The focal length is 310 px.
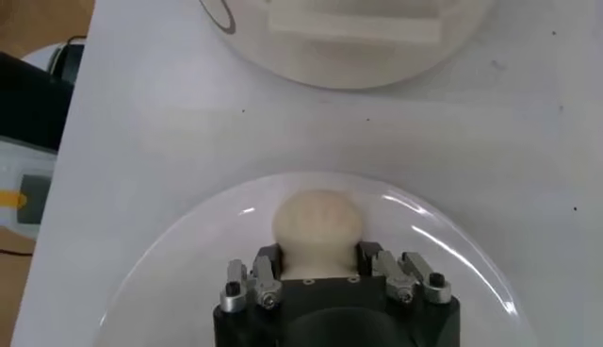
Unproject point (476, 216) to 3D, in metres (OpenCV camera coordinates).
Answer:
(0.146, 0.031, 0.262)

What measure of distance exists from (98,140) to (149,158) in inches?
1.85

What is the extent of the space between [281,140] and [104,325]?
0.19 m

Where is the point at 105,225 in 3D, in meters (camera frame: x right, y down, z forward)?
(-0.160, 0.037, 0.248)

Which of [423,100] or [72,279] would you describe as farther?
[423,100]

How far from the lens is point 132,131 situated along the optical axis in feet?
0.87

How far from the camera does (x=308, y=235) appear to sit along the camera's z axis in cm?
22.7

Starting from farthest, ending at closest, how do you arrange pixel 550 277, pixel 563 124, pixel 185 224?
pixel 563 124 → pixel 550 277 → pixel 185 224

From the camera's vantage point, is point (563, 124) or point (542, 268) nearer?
point (542, 268)

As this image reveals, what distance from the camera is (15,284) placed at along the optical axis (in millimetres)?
897

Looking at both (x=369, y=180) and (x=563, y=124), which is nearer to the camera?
(x=369, y=180)

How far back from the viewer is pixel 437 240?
24.2 centimetres

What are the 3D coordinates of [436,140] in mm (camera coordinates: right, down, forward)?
(118, -34, 276)

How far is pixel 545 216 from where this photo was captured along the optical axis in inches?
10.39

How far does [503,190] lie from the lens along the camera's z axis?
268mm

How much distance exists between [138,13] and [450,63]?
0.30 m

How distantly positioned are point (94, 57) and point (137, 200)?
140 millimetres

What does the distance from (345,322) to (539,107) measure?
285mm

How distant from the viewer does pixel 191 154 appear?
10.41 inches

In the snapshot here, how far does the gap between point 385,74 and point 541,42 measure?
0.17 metres

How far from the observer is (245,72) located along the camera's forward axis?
0.931 feet

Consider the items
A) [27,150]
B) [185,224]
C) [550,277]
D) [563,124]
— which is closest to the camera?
[185,224]

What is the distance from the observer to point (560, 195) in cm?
26.8
